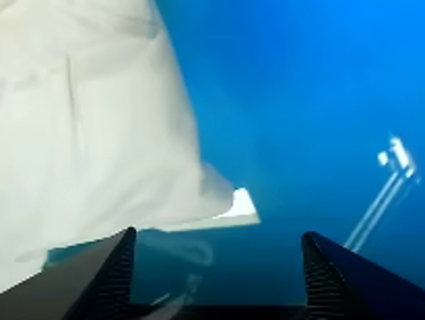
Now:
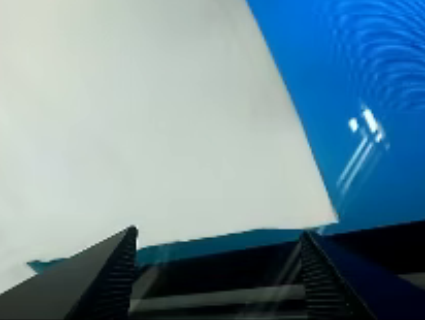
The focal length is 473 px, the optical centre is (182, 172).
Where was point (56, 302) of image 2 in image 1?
on the gripper
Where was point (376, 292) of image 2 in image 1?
on the gripper
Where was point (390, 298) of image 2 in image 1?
on the gripper
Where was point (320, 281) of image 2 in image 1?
on the gripper
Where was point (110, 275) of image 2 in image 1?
on the gripper
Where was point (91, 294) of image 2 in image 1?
on the gripper
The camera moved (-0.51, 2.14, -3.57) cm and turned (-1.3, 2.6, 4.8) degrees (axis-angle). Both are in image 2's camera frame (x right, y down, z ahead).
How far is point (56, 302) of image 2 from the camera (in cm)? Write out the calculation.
In image 1: it moves with the camera, so can't triangulate
Depth ≈ 10.9 cm
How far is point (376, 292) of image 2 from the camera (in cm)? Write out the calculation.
In image 1: it moves with the camera, so can't triangulate
Depth ≈ 11.3 cm
